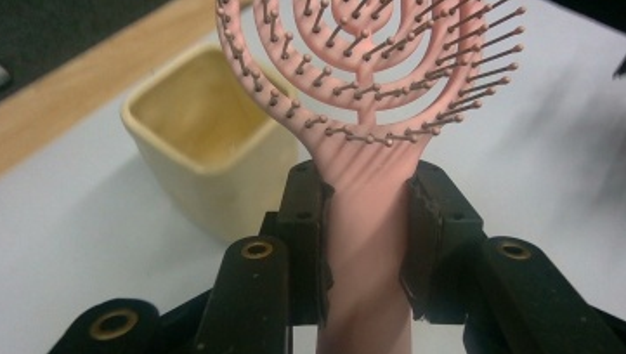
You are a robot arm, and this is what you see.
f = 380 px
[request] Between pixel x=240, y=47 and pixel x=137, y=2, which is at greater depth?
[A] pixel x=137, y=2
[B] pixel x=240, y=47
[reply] [A] pixel x=137, y=2
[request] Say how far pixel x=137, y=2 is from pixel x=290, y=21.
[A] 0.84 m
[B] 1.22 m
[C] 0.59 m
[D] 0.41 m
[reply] [B] 1.22 m
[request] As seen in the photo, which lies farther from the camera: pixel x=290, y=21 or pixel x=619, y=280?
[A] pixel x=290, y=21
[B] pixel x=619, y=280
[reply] [A] pixel x=290, y=21
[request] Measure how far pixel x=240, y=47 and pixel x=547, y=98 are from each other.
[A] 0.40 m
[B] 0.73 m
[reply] [A] 0.40 m
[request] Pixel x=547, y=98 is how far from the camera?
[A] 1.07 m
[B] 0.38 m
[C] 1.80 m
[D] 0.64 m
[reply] [B] 0.38 m
